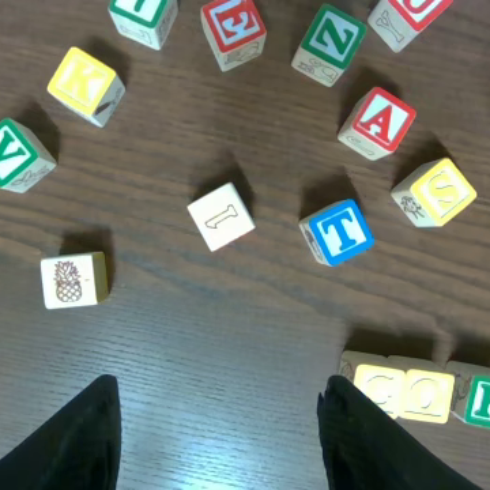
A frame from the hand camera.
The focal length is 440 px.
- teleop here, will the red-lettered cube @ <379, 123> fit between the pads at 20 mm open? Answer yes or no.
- no
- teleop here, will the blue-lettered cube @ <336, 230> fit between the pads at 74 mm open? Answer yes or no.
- yes
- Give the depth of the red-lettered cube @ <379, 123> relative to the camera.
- 255 mm
